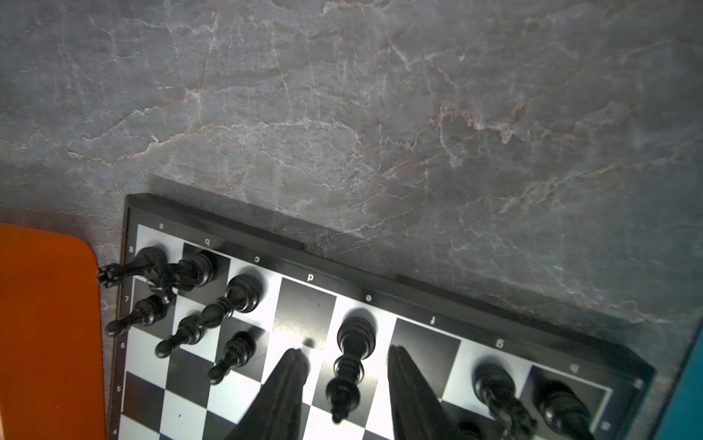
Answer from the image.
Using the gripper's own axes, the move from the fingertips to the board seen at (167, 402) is 4.5 inches left, 3.3 inches down and 1.3 inches forward.
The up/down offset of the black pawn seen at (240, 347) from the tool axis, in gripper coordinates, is 1.3 inches down.
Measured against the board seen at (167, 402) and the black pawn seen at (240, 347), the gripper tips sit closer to the black pawn.
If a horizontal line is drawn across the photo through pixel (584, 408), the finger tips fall above it.
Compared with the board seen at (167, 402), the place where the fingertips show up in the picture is higher.
